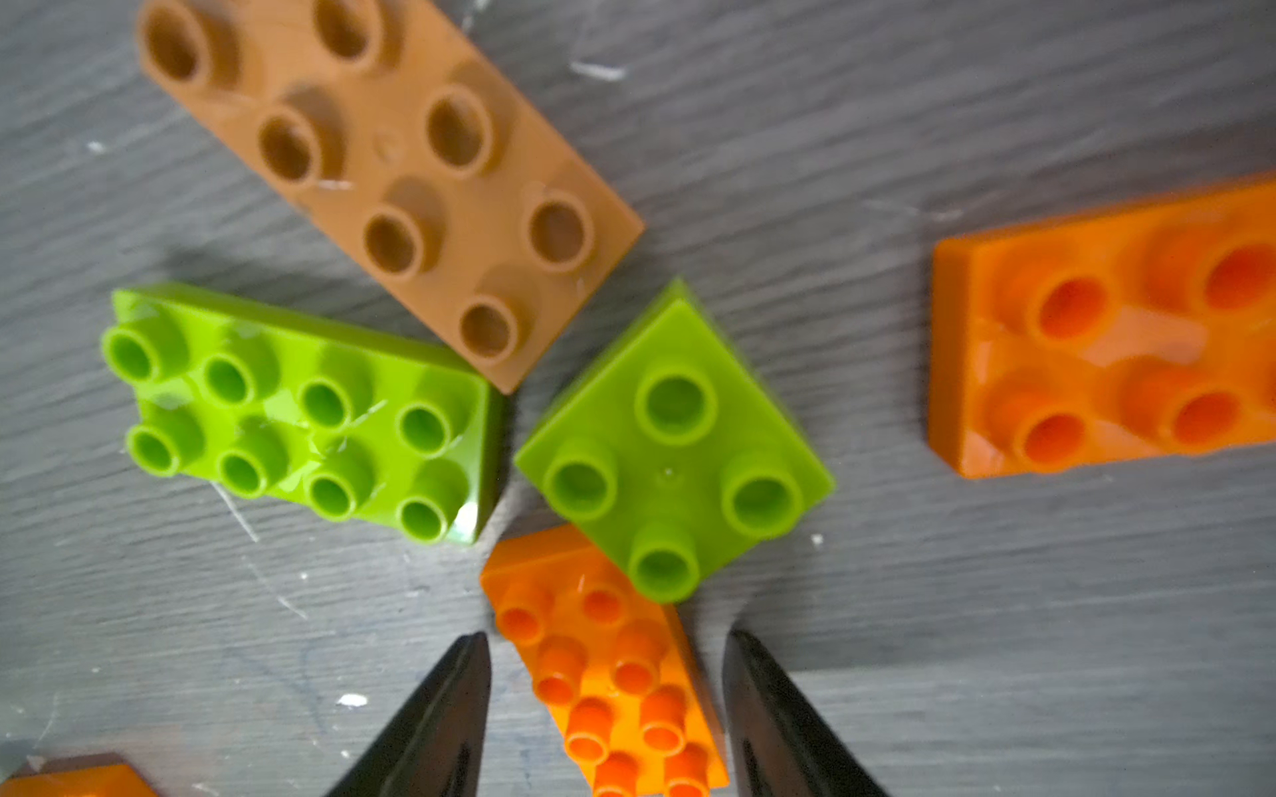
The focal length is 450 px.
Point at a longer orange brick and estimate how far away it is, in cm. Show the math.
Location: (352, 95)
Opposite edges: (310, 218), (468, 41)
Apparent span = √((468 - 310)² + (218 - 41)²) = 237 px
True span ≈ 3.1 cm
Distance = focal length × true span / apparent span = 450 × 3.1 / 237 = 5.9 cm
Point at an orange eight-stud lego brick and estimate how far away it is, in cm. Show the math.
Location: (1105, 330)
Opposite edges: (1090, 214), (1121, 459)
Apparent span = √((1121 - 1090)² + (459 - 214)²) = 247 px
True span ≈ 2.9 cm
Distance = focal length × true span / apparent span = 450 × 2.9 / 247 = 5.3 cm
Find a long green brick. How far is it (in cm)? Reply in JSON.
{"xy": [321, 413], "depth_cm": 7.2}
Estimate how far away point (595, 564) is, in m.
0.08
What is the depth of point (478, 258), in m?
0.06
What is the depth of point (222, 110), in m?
0.06
